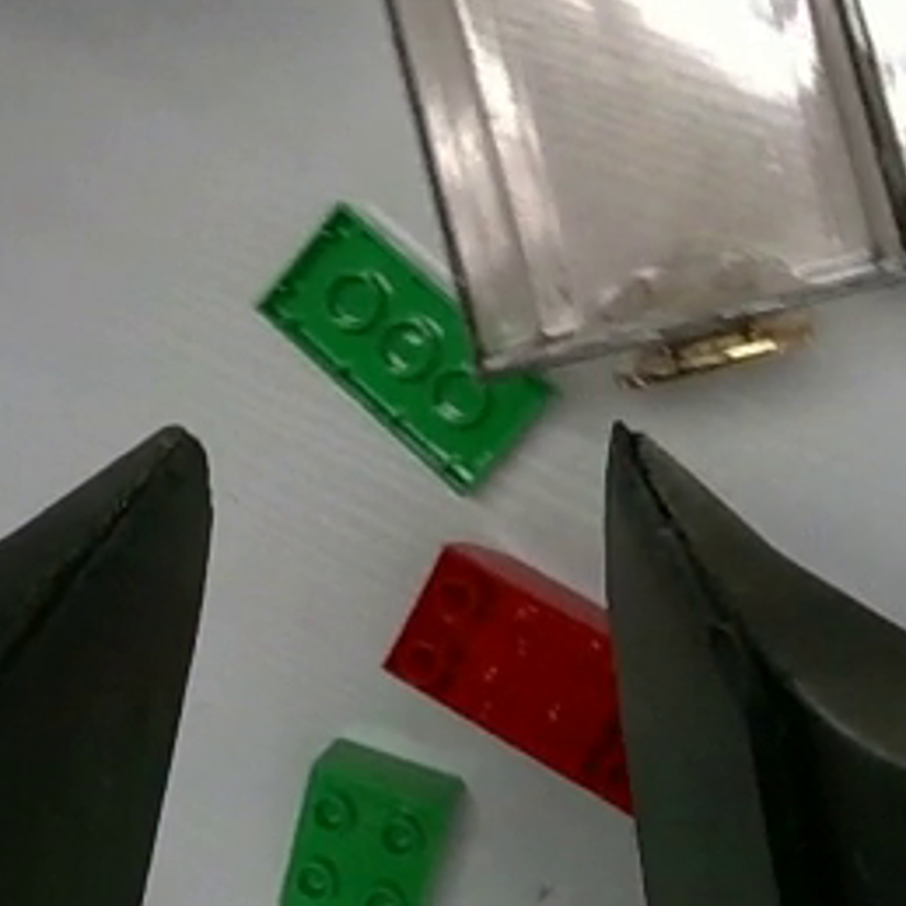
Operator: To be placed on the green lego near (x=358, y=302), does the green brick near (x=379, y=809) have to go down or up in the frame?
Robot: up
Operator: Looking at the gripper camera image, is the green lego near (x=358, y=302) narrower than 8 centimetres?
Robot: yes
